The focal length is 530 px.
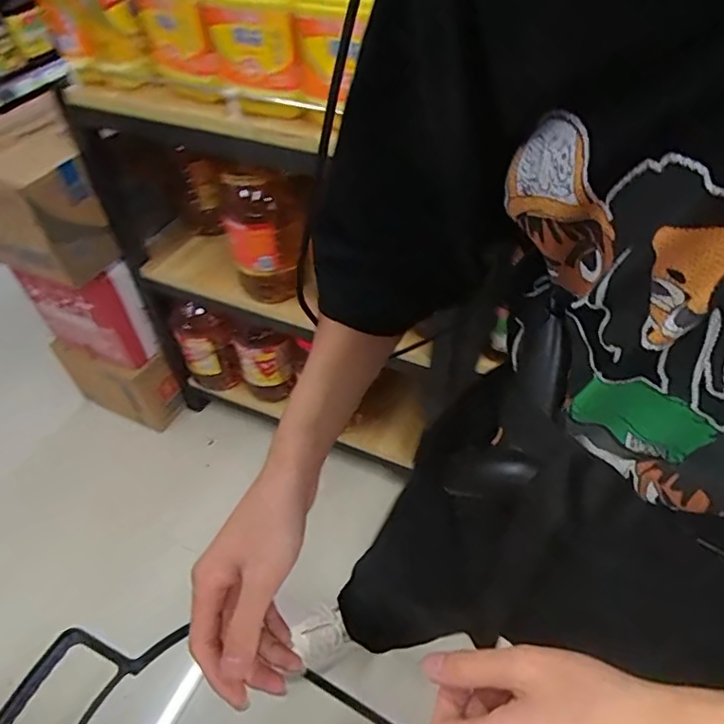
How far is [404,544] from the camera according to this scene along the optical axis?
68.6 centimetres

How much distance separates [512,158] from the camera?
306 millimetres

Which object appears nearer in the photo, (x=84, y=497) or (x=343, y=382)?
(x=343, y=382)

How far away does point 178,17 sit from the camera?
30.43 inches

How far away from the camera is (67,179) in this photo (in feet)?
3.322

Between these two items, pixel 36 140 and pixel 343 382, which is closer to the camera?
pixel 343 382

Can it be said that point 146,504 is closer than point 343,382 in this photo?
No

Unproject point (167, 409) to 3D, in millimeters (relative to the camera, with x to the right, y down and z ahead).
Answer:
(-540, 132, 1494)

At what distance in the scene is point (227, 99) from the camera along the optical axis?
829mm

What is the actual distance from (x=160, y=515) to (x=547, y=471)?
129.0 centimetres

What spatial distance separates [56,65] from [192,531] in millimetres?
1948

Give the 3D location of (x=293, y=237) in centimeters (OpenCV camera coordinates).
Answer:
(-13.0, -23.9, 102.0)

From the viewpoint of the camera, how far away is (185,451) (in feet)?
4.835

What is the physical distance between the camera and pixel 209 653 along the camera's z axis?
34.9cm

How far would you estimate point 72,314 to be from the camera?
1268 millimetres

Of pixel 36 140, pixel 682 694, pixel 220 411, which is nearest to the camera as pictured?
pixel 682 694

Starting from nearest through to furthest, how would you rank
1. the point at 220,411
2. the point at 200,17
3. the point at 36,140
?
the point at 200,17
the point at 36,140
the point at 220,411

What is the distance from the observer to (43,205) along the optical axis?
0.980m

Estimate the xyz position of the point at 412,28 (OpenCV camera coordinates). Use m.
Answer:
(0.029, -0.194, 0.309)

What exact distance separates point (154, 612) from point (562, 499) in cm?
138.1

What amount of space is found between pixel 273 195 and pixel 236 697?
79.8cm

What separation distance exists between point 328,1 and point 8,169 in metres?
0.773

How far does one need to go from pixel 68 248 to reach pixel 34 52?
150.5 cm
